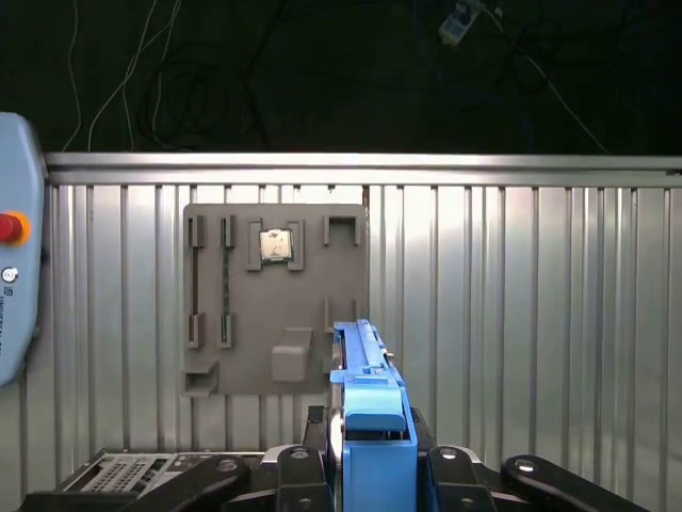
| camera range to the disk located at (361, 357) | 16.9cm |
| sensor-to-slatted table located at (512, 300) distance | 48.6cm |
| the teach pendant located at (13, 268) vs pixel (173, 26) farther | pixel (173, 26) |
